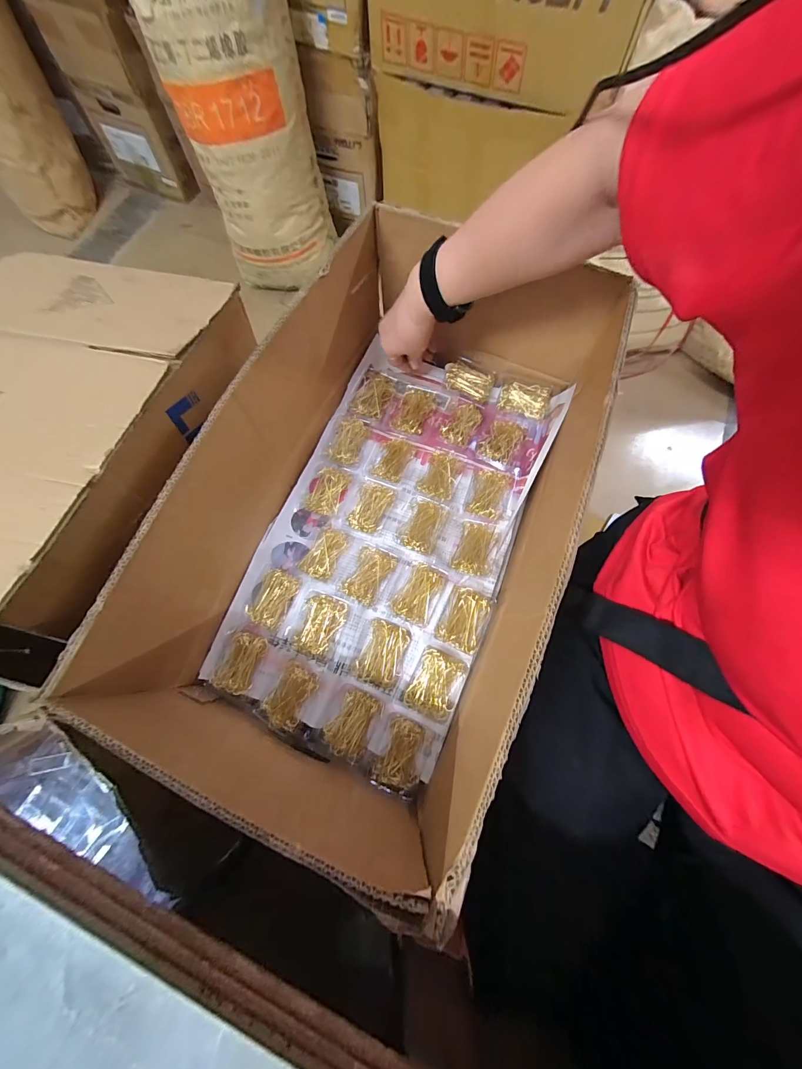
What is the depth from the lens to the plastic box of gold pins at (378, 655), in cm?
43.3
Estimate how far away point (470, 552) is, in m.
0.46
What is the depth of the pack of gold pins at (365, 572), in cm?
45.2
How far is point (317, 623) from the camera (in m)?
0.43
